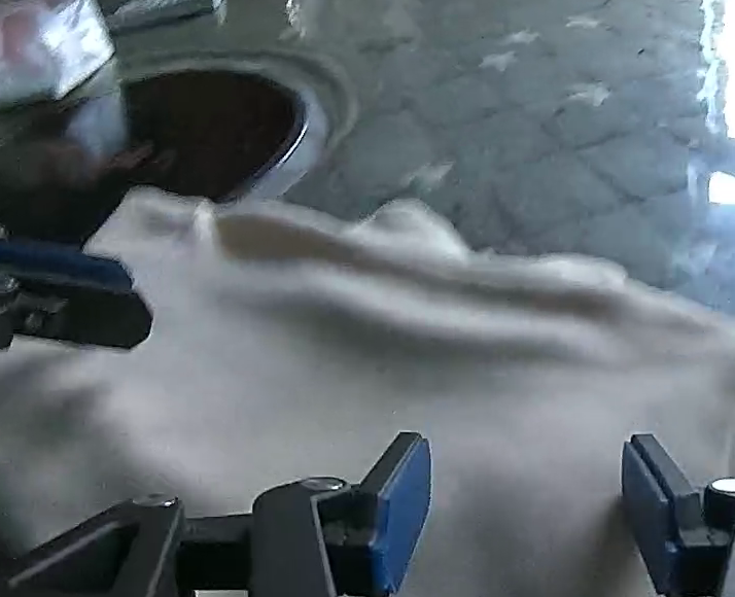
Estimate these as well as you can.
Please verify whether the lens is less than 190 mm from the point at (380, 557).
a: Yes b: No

a

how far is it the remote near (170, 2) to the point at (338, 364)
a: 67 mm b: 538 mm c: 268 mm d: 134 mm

b

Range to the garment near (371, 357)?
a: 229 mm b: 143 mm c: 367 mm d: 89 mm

a

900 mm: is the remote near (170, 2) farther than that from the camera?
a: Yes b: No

b

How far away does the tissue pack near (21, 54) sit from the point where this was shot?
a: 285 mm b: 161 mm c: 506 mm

c

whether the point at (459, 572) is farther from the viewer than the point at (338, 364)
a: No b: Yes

a

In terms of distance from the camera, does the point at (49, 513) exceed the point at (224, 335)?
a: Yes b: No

b

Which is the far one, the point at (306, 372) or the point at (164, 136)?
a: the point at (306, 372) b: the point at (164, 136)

b

